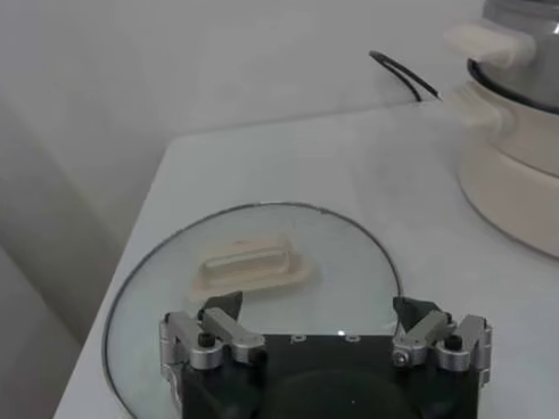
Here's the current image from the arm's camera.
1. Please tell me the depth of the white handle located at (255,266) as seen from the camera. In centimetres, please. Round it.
Approximately 34 centimetres
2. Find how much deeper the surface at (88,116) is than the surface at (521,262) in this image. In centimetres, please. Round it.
Approximately 28 centimetres
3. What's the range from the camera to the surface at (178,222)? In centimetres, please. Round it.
Approximately 48 centimetres
